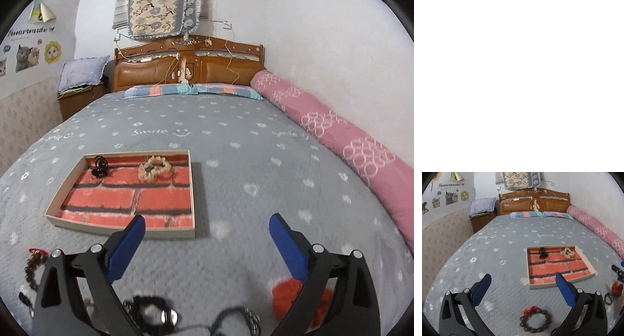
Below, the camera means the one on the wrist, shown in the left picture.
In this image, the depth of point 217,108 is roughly 958 mm.
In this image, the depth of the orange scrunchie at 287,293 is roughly 148 mm.
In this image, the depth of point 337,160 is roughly 515 mm.
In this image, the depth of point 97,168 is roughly 355 mm.
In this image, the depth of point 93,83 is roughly 1254 mm.
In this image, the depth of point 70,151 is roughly 465 mm.
